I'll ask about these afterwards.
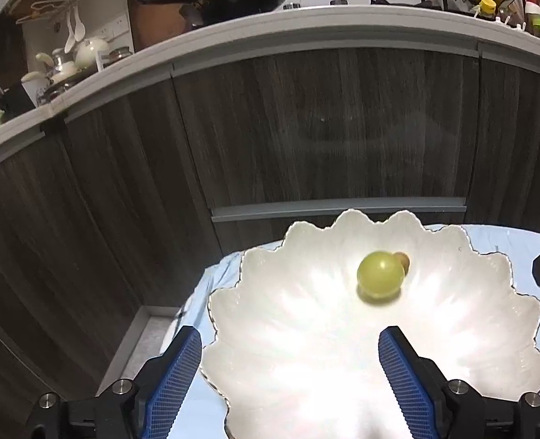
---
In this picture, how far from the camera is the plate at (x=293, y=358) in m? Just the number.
0.236
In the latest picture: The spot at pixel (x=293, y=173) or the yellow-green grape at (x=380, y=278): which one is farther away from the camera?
spot at pixel (x=293, y=173)
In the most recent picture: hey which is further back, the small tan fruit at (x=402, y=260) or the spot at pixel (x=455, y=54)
spot at pixel (x=455, y=54)
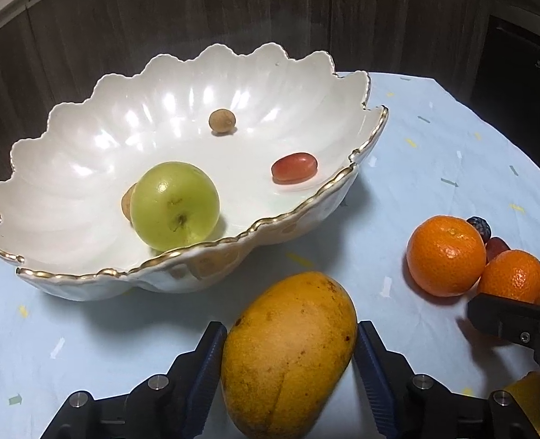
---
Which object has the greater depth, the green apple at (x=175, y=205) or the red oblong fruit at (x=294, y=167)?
red oblong fruit
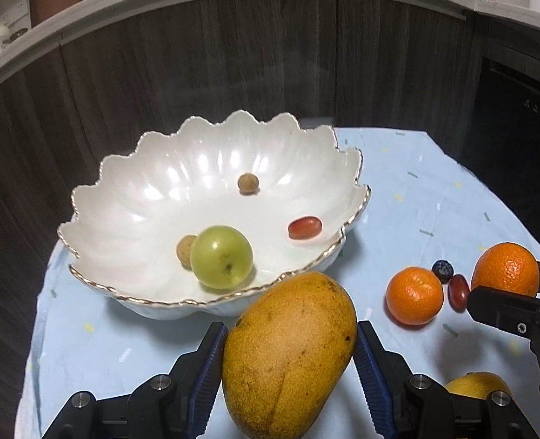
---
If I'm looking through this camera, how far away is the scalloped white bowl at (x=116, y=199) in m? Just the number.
0.287
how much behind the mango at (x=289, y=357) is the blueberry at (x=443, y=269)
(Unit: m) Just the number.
0.120
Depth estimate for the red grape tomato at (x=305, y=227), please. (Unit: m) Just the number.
0.250
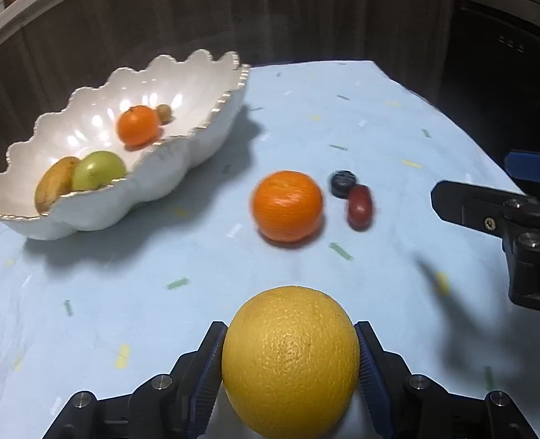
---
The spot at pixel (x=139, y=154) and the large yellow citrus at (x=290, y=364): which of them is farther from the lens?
spot at pixel (x=139, y=154)
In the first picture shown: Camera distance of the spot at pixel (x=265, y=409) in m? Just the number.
0.177
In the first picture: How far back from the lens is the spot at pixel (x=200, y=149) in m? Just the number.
0.575
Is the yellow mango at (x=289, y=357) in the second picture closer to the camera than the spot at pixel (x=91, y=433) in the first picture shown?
No.
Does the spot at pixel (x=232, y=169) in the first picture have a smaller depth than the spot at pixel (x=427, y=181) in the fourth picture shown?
No.
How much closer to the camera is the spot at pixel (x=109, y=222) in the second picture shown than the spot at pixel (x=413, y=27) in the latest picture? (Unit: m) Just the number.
0.345
